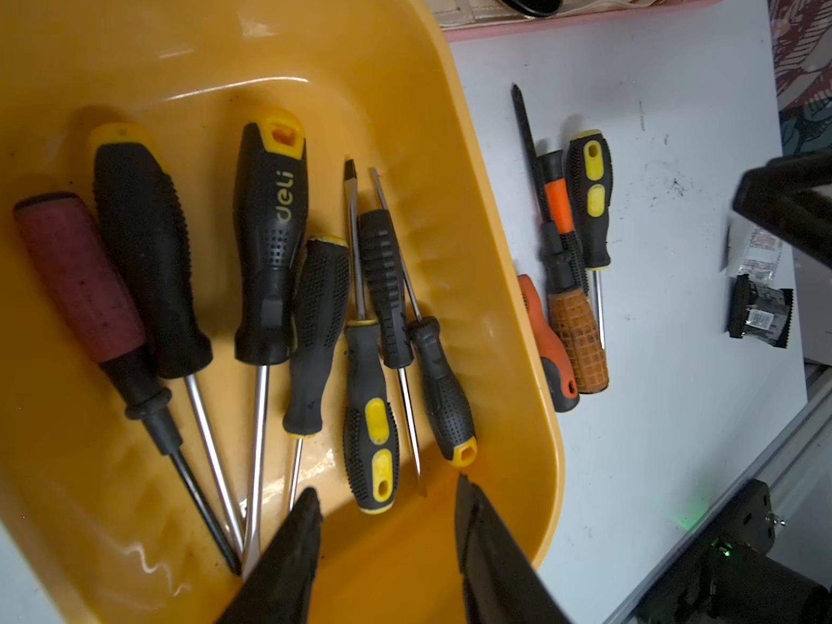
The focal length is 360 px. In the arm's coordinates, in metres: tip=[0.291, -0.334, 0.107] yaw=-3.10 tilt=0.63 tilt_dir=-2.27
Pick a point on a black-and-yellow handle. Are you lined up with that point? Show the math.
Black-and-yellow handle: at (373, 427)
Going straight down, the gripper lands at: (318, 417)
Gap right in the picture ≈ 0.024 m
Gap up in the picture ≈ -0.006 m
Picture right, in the arm's axes = (cos(yaw), sin(yaw)) = (cos(-3.10), sin(-3.10)) = (-0.999, -0.042)
Picture up, in the arm's axes = (-sin(yaw), cos(yaw)) = (0.042, -0.999)
Move = gap right · picture right + gap up · picture up = 0.024 · (-0.999, -0.042) + (-0.006) · (0.042, -0.999) = (-0.024, 0.005) m
Target = tip + move = (0.291, -0.334) + (-0.024, 0.005) = (0.267, -0.329) m
Distance to move = √((-0.024)² + 0.005²) = 0.025 m
Lined up (within 0.02 m)? 0.025 ≥ 0.02, so no
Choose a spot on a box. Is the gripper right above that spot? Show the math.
Box: at (211, 50)
Going straight down, the gripper lands at: (318, 417)
Gap right in the picture ≈ -0.040 m
Gap up in the picture ≈ 0.138 m
Picture right, in the arm's axes = (cos(yaw), sin(yaw)) = (cos(-3.10), sin(-3.10)) = (-0.999, -0.042)
Picture up, in the arm's axes = (-sin(yaw), cos(yaw)) = (0.042, -0.999)
Move = gap right · picture right + gap up · picture up = -0.040 · (-0.999, -0.042) + 0.138 · (0.042, -0.999) = (0.046, -0.136) m
Target = tip + move = (0.291, -0.334) + (0.046, -0.136) = (0.337, -0.470) m
Distance to move = √(0.046² + (-0.136)²) = 0.144 m
Lined up (within 0.02 m)? 0.144 ≥ 0.02, so no
